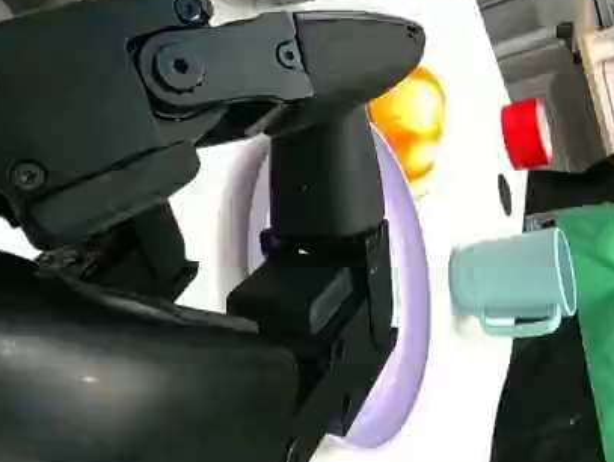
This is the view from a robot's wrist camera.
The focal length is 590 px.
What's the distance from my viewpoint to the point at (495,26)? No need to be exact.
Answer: 7 ft.
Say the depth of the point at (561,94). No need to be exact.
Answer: 6 ft.
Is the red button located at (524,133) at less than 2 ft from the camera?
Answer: Nope.
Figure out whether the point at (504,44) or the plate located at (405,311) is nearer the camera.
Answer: The plate located at (405,311).
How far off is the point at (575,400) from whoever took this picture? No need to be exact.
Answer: 3 ft.
